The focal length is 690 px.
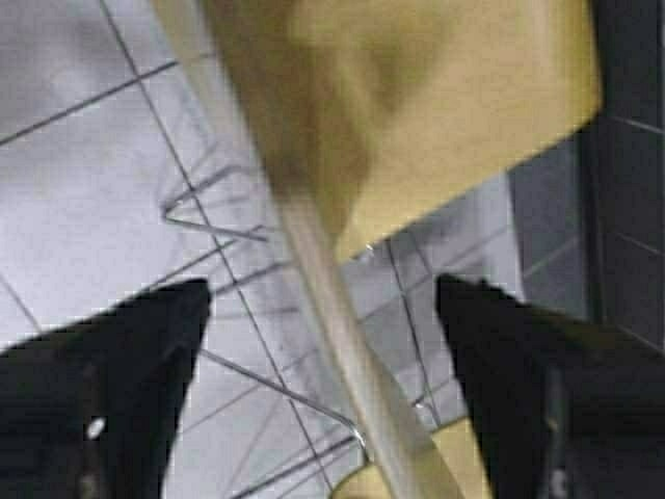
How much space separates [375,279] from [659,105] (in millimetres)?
553

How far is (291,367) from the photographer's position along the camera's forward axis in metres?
1.16

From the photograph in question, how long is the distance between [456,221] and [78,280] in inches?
24.82

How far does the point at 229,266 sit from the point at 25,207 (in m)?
0.30

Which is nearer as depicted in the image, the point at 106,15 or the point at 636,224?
the point at 106,15

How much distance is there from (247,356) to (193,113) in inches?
15.63

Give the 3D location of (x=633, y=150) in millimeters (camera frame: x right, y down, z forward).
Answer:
(539, -210, 1229)

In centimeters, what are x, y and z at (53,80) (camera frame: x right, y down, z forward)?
(-32.9, -22.2, 81.6)

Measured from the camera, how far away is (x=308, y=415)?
1.22 metres

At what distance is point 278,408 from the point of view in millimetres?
1179

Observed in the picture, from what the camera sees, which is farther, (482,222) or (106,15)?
(482,222)

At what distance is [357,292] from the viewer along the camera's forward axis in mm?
1174

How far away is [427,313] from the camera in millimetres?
1264

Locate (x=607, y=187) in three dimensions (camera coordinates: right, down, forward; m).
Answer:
(0.533, -0.155, 1.329)

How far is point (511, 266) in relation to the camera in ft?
4.30

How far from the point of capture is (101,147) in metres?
0.87

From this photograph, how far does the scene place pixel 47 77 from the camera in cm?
81.1

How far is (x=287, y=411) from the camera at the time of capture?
119.1 cm

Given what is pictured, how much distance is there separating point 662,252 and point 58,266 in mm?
1069

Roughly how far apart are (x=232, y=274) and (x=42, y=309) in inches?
10.66
